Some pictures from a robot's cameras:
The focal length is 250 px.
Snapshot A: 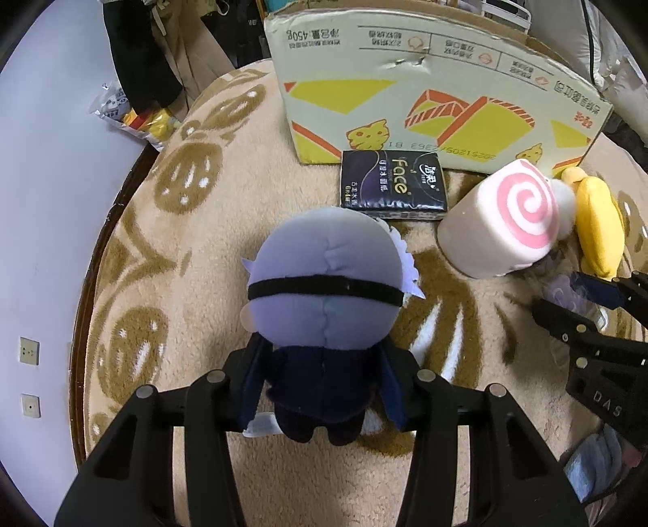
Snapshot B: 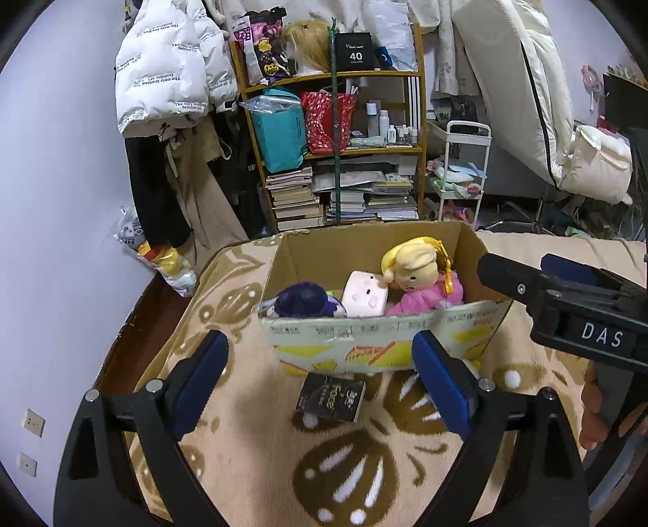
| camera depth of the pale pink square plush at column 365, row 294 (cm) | 29 |
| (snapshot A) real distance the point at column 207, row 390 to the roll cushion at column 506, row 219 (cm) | 14 |
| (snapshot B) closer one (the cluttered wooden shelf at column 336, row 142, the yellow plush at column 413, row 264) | yellow plush |
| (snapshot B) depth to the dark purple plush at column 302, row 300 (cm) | 19 |
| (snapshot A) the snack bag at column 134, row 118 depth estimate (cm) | 57 |
